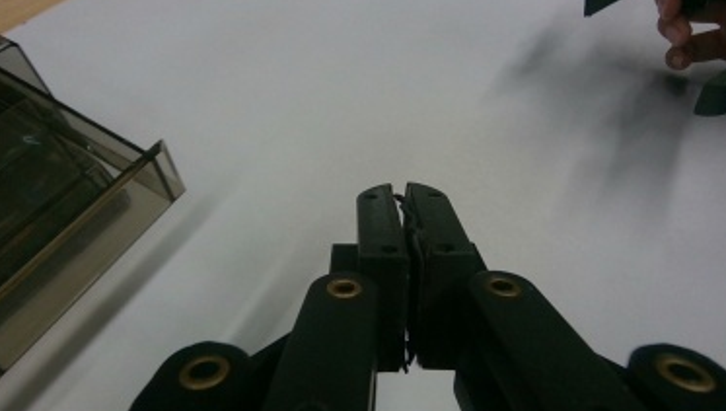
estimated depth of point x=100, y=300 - 204 mm
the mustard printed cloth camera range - No mustard printed cloth in view
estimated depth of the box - 181 mm
